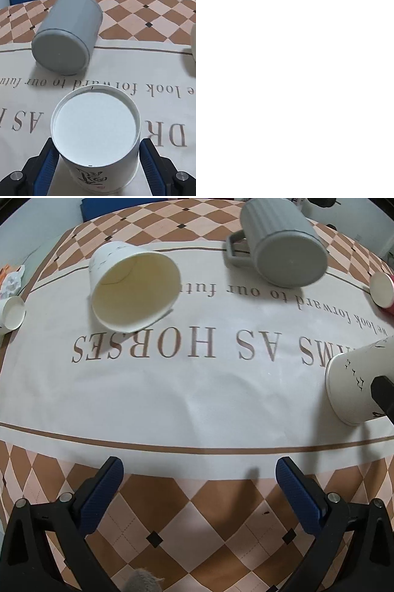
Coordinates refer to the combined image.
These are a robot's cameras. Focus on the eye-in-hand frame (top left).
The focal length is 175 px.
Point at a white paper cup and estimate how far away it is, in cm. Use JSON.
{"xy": [97, 140], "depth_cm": 9.1}
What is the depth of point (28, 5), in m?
0.433
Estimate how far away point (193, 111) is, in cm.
19.3
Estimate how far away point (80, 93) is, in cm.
11.0
